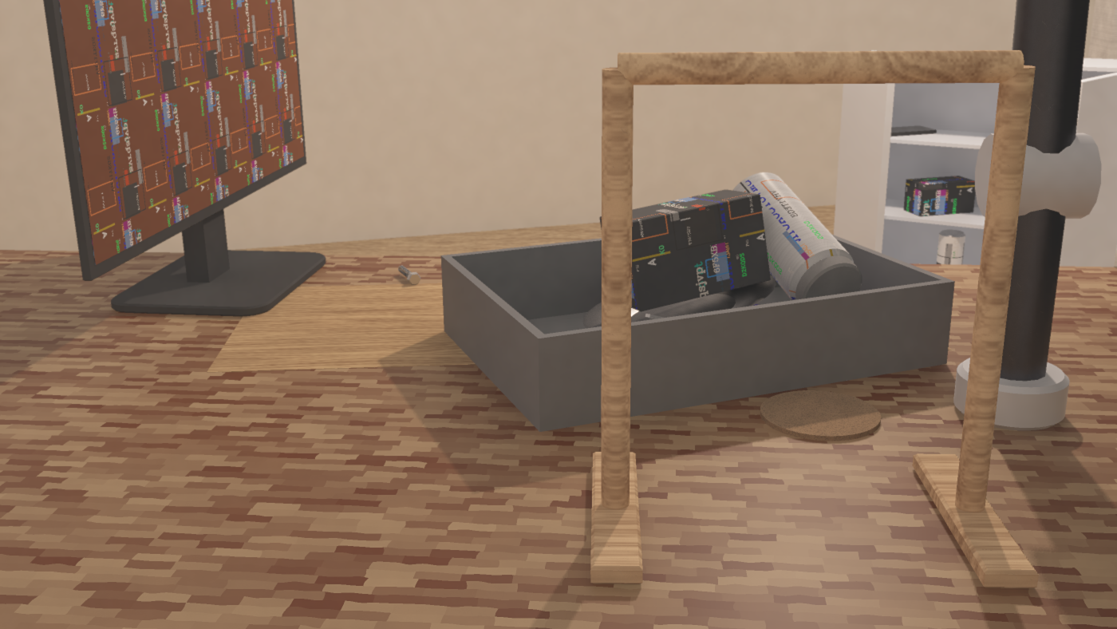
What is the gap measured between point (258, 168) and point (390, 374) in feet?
1.49

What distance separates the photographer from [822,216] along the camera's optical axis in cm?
465.1

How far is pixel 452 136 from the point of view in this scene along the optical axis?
433.5cm

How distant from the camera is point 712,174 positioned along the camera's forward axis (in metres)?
4.67

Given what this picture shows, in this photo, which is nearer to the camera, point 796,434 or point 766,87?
point 796,434

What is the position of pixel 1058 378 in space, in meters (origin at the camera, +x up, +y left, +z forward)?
(-0.049, -0.380, 0.879)

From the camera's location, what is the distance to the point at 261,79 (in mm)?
1340

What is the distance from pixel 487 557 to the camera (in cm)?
70.1

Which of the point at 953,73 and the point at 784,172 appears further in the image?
the point at 784,172

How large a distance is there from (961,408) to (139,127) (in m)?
0.76

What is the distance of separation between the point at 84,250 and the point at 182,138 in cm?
20.8

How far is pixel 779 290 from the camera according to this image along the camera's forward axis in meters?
1.22

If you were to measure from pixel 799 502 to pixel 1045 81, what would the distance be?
344mm

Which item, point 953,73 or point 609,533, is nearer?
point 953,73

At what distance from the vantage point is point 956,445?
0.85 meters

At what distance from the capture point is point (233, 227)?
421.7cm

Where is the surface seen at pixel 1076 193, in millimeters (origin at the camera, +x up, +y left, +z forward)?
(86, -369, 825)
